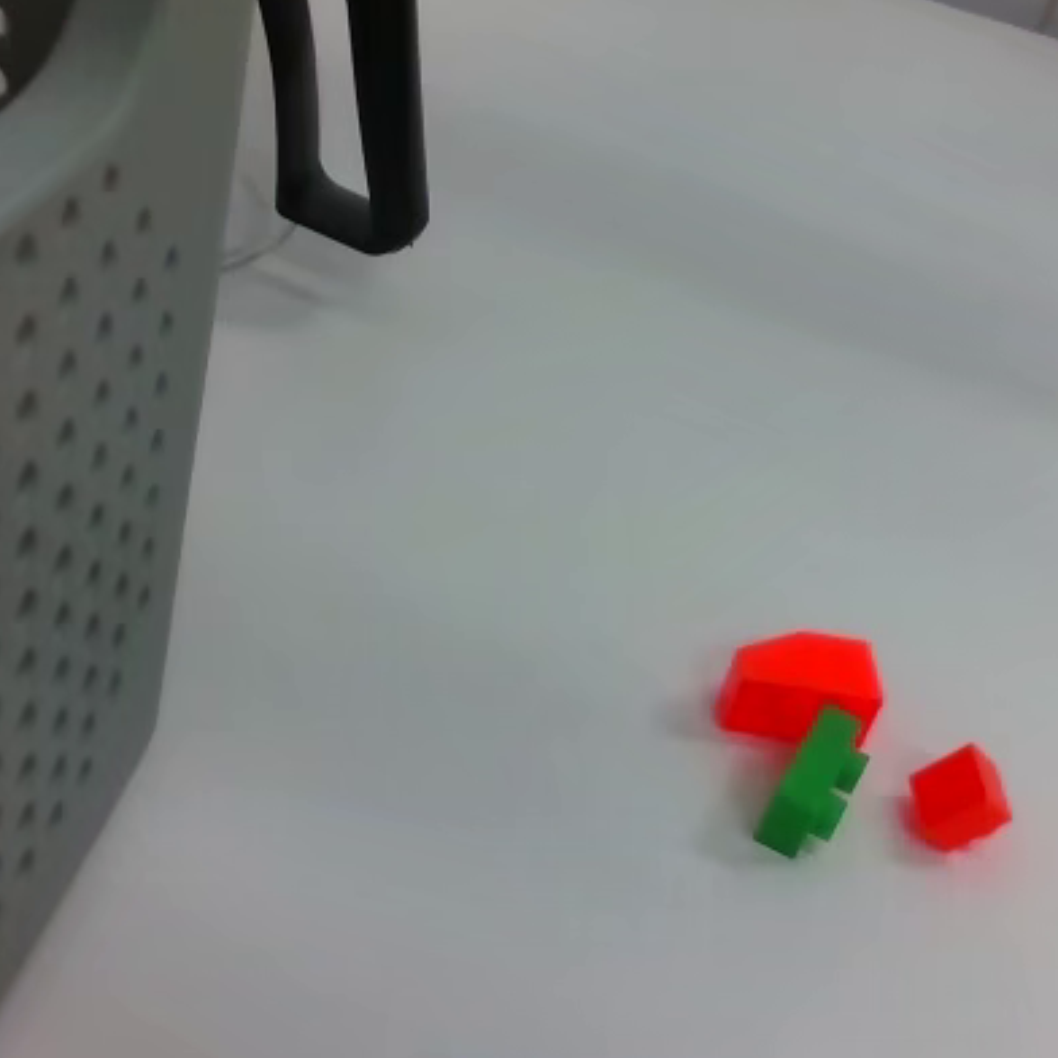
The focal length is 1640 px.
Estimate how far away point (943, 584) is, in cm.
40.2
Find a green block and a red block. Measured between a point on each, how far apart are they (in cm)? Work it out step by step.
Green block: pixel (827, 767), depth: about 32.4 cm
Red block: pixel (802, 673), depth: about 34.3 cm
Difference across the image: about 1.8 cm
Depth difference = 34.3 - 32.4 = 1.9 cm
Distance = sqrt(difference across the image^2 + depth difference^2) = sqrt(1.8^2 + 1.9^2) = 2.6 cm
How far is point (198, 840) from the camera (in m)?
0.299
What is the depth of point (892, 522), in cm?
41.7
